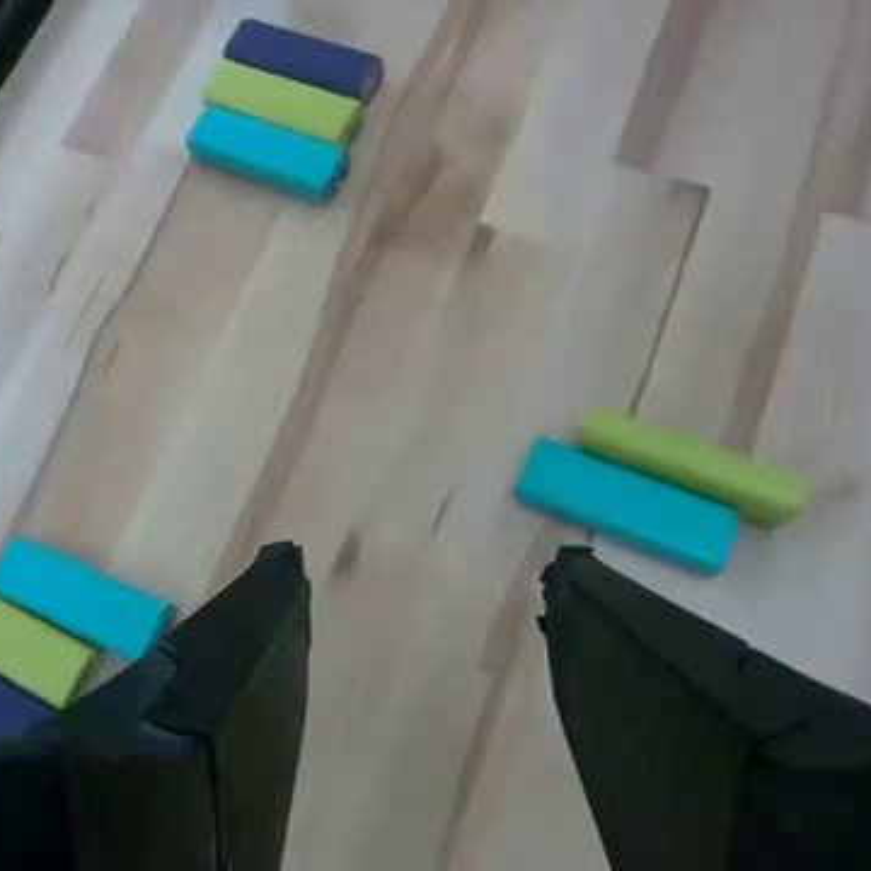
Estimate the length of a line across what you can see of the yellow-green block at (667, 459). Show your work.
Physical size ≈ 7.6 cm
Edges: (582, 428), (800, 508)
Size in the image = √((800 - 582)² + (508 - 428)²) = 232 px
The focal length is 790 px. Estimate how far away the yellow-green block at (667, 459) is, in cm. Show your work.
Depth = focal length × physical size / size in the image = 790 × 7.6 / 232 = 25.9 cm
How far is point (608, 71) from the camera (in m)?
0.353
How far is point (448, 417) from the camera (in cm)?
31.6
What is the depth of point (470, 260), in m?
0.336
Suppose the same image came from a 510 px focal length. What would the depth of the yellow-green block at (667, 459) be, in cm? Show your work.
Depth = focal length × physical size / size in the image = 510 × 7.6 / 232 = 16.7 cm
